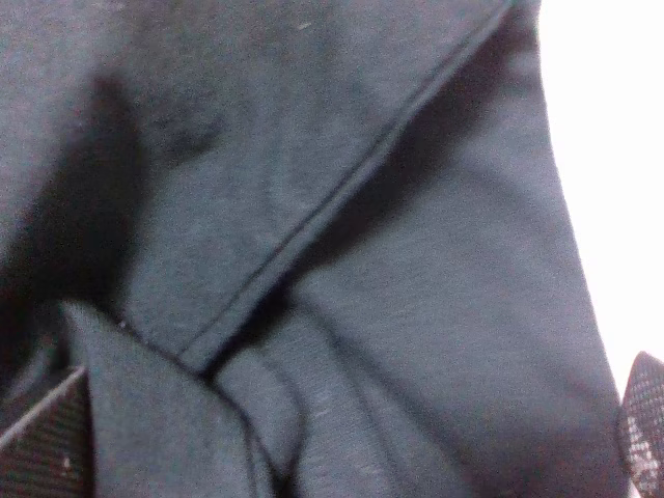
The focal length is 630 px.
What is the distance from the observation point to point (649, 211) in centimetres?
19.6

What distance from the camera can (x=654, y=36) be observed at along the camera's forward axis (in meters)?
0.209

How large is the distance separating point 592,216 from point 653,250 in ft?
0.069

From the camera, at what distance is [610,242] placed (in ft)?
0.631

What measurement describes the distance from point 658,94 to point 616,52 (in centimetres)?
1.9

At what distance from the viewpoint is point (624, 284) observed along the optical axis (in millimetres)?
190

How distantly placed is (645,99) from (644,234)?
45mm

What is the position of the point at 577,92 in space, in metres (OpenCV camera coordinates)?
(0.078, -0.048, 0.201)

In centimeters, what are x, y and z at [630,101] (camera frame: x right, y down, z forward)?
(9.5, -4.6, 20.3)

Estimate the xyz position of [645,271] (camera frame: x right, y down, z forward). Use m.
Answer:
(0.095, 0.008, 0.192)

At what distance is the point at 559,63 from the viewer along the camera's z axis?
0.202 meters

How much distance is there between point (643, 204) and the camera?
0.196m

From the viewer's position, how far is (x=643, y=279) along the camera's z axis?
19.1 centimetres

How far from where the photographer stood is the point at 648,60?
0.678ft

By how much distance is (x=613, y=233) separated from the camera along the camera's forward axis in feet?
0.634
